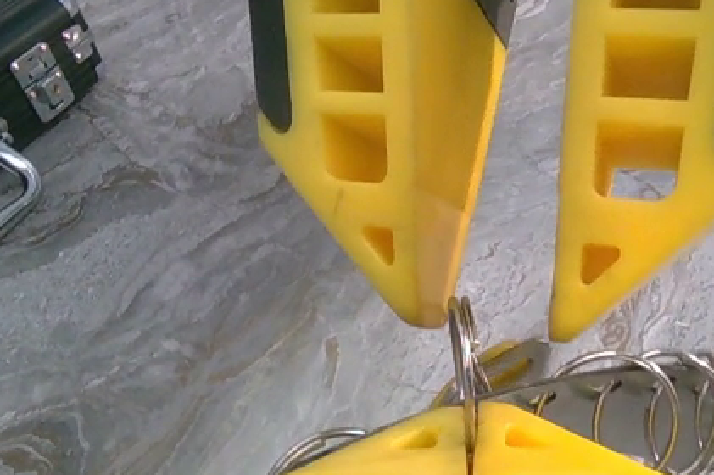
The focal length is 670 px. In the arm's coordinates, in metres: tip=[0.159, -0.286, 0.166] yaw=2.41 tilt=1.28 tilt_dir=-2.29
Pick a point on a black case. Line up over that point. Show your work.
Black case: pixel (4, 51)
Where the gripper would land: below the image
Gap right in the image: about -0.252 m
Gap up in the image: about 0.267 m
Image right, in the arm's axes = (cos(yaw), sin(yaw)) = (cos(2.41), sin(2.41)) = (-0.744, 0.668)
Image up, in the arm's axes = (-sin(yaw), cos(yaw)) = (-0.668, -0.744)
Move = gap right * image right + gap up * image up = -0.252 * (-0.744, 0.668) + 0.267 * (-0.668, -0.744) = (0.009, -0.367) m
Goal = tip + move = (0.159, -0.286) + (0.009, -0.367) = (0.168, -0.653) m
Distance to move = sqrt(0.009^2 + (-0.367)^2) = 0.367 m
Already lined up (within 0.02 m)? 0.367 >= 0.02, so no
